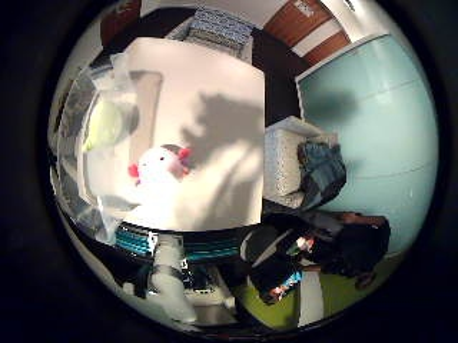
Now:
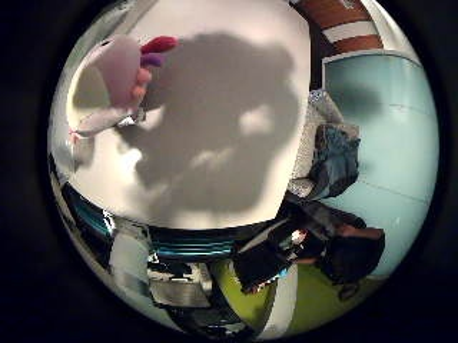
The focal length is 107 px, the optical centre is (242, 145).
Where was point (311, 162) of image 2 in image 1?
[299, 177]
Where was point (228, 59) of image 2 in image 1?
[212, 144]
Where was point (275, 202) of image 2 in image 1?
[256, 211]
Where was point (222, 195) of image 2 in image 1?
[222, 208]
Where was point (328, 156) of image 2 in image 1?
[313, 167]
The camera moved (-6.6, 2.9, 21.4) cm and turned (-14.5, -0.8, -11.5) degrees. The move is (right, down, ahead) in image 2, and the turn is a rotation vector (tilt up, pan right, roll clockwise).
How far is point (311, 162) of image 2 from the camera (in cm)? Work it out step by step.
Match in image 1: (299, 177)
Lens distortion: too large to triangulate
Depth: about 88.5 cm
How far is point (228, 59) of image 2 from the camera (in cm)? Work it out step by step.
Match in image 1: (212, 144)
Lens distortion: too large to triangulate
Depth: about 14.7 cm
